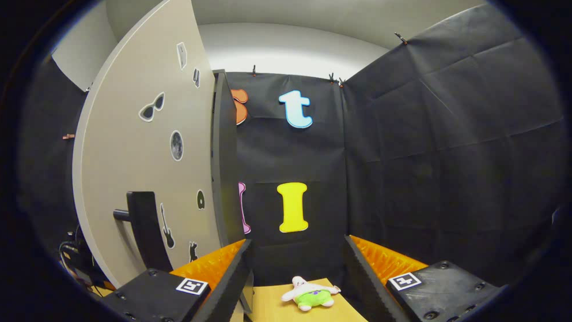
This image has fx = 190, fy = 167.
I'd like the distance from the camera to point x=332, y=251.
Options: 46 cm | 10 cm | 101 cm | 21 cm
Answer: 101 cm
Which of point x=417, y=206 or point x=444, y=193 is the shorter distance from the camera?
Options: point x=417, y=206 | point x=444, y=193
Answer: point x=444, y=193
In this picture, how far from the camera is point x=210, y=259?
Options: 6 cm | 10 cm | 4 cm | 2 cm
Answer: 10 cm
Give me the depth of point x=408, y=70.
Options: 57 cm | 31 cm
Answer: 57 cm
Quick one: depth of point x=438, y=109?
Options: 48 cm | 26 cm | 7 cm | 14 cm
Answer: 48 cm
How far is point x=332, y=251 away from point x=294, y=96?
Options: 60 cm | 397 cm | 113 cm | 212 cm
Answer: 113 cm
